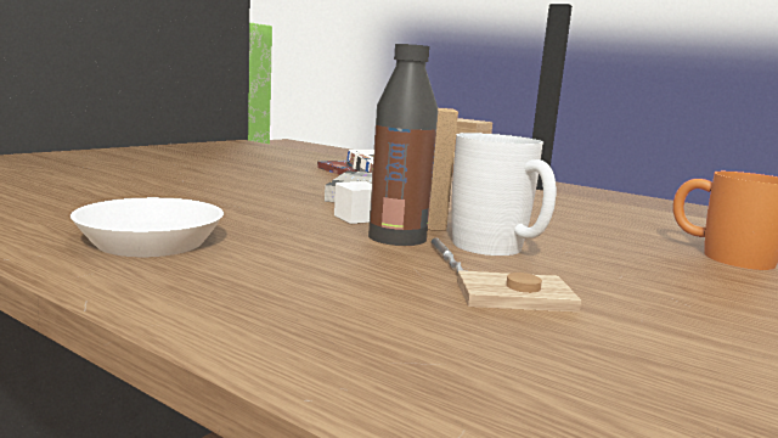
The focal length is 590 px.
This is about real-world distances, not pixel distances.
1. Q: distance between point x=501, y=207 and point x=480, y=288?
0.12 metres
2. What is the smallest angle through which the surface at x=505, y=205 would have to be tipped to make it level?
87°
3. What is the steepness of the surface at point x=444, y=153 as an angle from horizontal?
90°
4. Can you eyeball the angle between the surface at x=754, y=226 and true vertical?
3°
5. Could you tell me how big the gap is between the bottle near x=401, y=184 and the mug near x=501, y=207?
0.02 metres
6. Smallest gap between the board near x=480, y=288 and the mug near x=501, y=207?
0.06 metres
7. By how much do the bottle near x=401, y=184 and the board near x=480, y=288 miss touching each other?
0.09 metres
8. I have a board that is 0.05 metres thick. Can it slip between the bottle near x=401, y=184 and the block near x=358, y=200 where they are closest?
no
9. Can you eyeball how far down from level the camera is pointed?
14°
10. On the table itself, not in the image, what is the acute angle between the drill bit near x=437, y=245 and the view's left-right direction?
80°
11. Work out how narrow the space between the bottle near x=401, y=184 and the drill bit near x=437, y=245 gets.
0.01 metres
